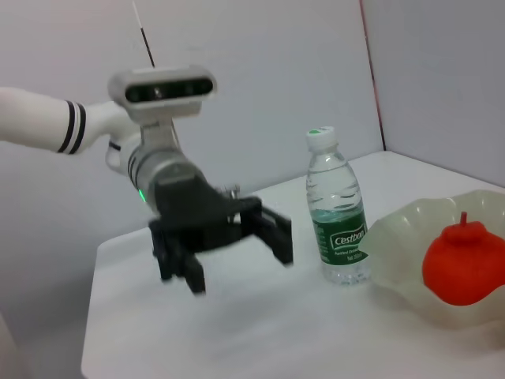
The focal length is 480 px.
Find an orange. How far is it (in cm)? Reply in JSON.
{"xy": [466, 265], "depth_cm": 44.3}
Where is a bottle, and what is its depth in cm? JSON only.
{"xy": [337, 209], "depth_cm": 51.5}
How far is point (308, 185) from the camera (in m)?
0.533
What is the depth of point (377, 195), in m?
0.790
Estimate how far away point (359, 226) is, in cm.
52.7
